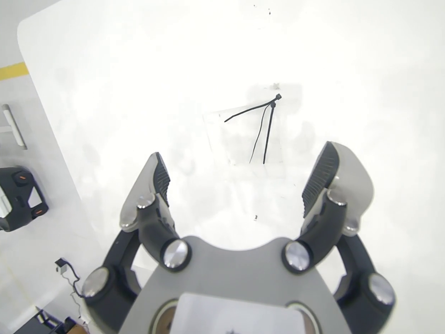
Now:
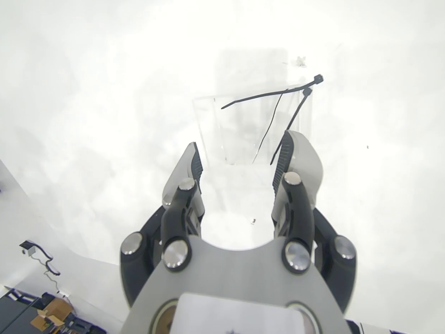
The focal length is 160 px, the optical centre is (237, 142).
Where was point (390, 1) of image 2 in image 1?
[327, 44]
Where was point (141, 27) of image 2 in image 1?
[172, 73]
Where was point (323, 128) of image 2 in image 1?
[299, 132]
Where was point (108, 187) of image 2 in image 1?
hidden
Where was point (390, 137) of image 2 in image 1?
[352, 136]
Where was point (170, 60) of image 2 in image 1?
[189, 91]
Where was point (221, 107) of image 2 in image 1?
[224, 121]
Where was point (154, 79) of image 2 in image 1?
[178, 105]
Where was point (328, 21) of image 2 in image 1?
[289, 59]
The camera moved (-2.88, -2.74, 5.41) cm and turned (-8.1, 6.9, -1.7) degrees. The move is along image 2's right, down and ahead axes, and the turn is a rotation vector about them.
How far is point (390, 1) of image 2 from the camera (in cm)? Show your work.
Match in image 1: (327, 44)
Lens distortion: small
With the camera's turn undone = (327, 44) rotated by (8.1, -6.9, 1.7) degrees = (314, 20)
Parallax in x = 314 − 390 = -76 px
Pixels from centre = 314 − 237 = 77 px
Depth = (focal length × move right − pixels from centre × move ahead) / parallax = (160 × (-2.88) − 77 × 5.41) / (-76) = (-460.8 − 416.57) / (-76) = -877.37 / (-76) = 11.5 cm
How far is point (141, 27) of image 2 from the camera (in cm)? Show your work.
Match in image 1: (172, 73)
Lens distortion: small
With the camera's turn undone = (172, 73) rotated by (8.1, -6.9, 1.7) degrees = (145, 36)
Parallax in y = 36 − 27 = 9 px, too small to triangulate
Estimated depth ≈ 15.8 cm
